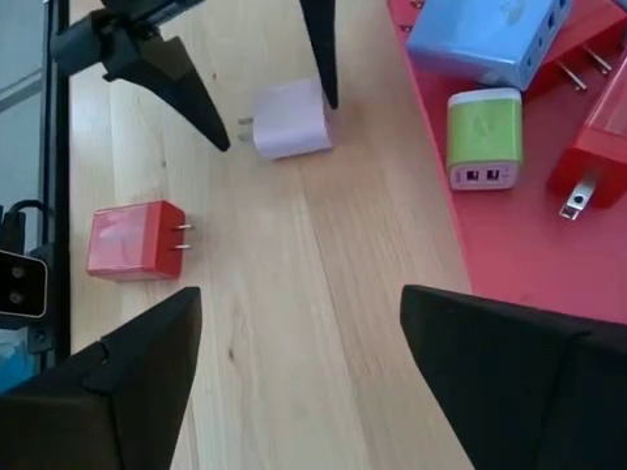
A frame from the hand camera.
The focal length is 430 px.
To center on the red tray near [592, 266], the arm must translate right.
The sideways correction needed to align the end effector with the red block near [136, 239] is 9.3 cm to the left.
Moving straight along its axis, the tool tip reaches the level of the red tray after 7.7 cm.
Moving straight along its axis, the tool tip reaches the level of the red block near [136, 239] after 15.0 cm.
